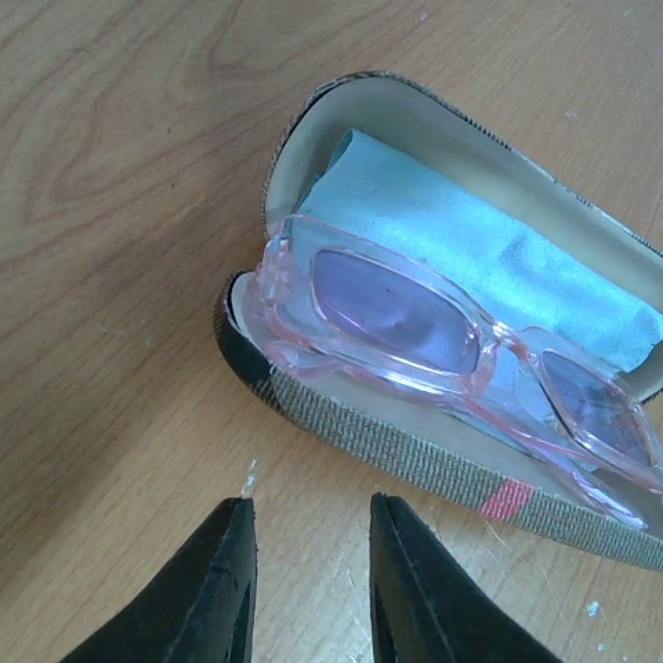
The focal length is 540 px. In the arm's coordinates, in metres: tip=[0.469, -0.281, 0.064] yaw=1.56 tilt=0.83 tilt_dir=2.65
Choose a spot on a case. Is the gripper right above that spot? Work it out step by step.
Case: pixel (415, 442)
Spot straight below the gripper: (223, 518)
Error right in the picture ≈ 0.023 m
Error up in the picture ≈ 0.016 m
Picture right, in the arm's axes = (cos(yaw), sin(yaw)) = (cos(1.56), sin(1.56)) = (0.011, 1.000)
Picture up, in the arm's axes = (-sin(yaw), cos(yaw)) = (-1.000, 0.011)
Move = error right · picture right + error up · picture up = 0.023 · (0.011, 1.000) + 0.016 · (-1.000, 0.011) = (-0.016, 0.023) m
New position = tip + move = (0.469, -0.281) + (-0.016, 0.023) = (0.453, -0.258) m
Length of the move = √((-0.016)² + 0.023²) = 0.028 m
Lined up (within 0.02 m)? 0.028 ≥ 0.02, so no
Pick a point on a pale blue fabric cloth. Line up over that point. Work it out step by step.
Pale blue fabric cloth: pixel (375, 192)
Spot straight below the gripper: (223, 518)
Error right in the picture ≈ 0.030 m
Error up in the picture ≈ 0.087 m
Picture right, in the arm's axes = (cos(yaw), sin(yaw)) = (cos(1.56), sin(1.56)) = (0.011, 1.000)
Picture up, in the arm's axes = (-sin(yaw), cos(yaw)) = (-1.000, 0.011)
Move = error right · picture right + error up · picture up = 0.030 · (0.011, 1.000) + 0.087 · (-1.000, 0.011) = (-0.087, 0.031) m
New position = tip + move = (0.469, -0.281) + (-0.087, 0.031) = (0.382, -0.250) m
Length of the move = √((-0.087)² + 0.031²) = 0.092 m
Lined up to begin with (within 0.02 m)? 0.092 ≥ 0.02, so no
